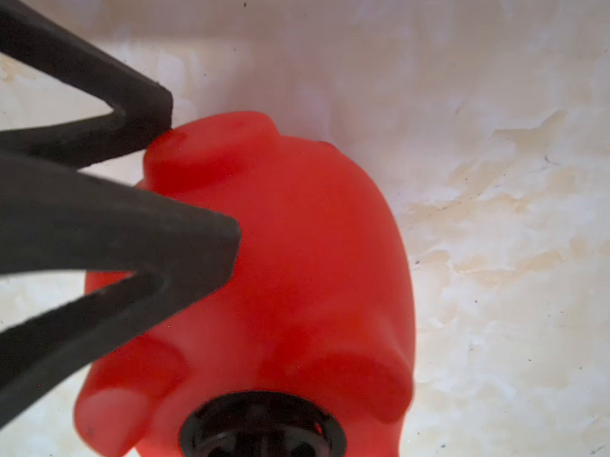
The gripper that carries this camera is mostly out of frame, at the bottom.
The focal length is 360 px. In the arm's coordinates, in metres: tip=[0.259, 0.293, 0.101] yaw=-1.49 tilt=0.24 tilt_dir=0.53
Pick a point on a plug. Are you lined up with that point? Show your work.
Plug: pixel (201, 432)
Spot straight below the gripper: (282, 300)
Offset right in the picture: about -0.015 m
Offset up in the picture: about 0.007 m (measured parallel to the ground, though from here the point appears below the landing spot)
Picture right, in the arm's axes = (cos(yaw), sin(yaw)) = (cos(-1.49), sin(-1.49)) = (0.081, -0.997)
Picture up, in the arm's axes = (-sin(yaw), cos(yaw)) = (0.997, 0.081)
Move = offset right * picture right + offset up * picture up = -0.015 * (0.081, -0.997) + 0.007 * (0.997, 0.081) = (0.006, 0.016) m
New position = tip + move = (0.259, 0.293) + (0.006, 0.016) = (0.265, 0.309) m
Distance to move = sqrt(0.006^2 + 0.016^2) = 0.017 m
Lined up (within 0.02 m)? 0.017 < 0.02, so yes
